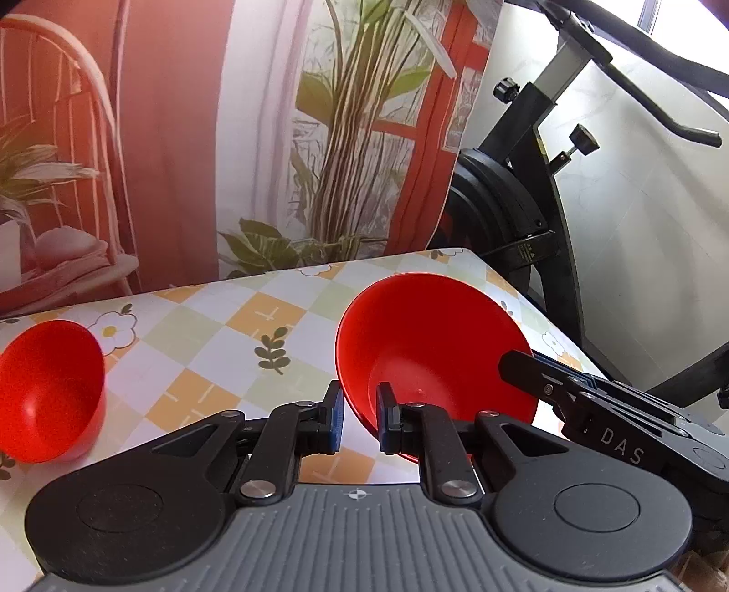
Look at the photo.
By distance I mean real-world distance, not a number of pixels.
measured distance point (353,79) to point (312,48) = 0.070 meters
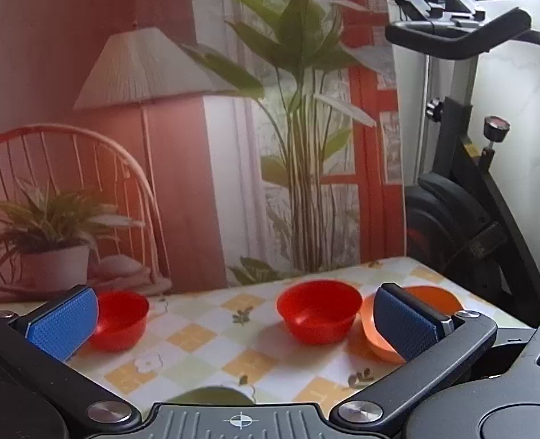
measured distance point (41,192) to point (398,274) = 0.657 meters
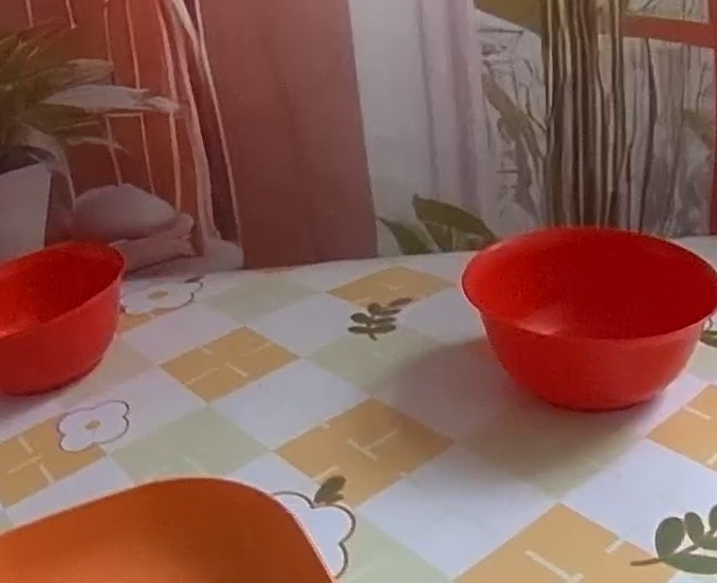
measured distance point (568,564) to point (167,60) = 0.483 meters
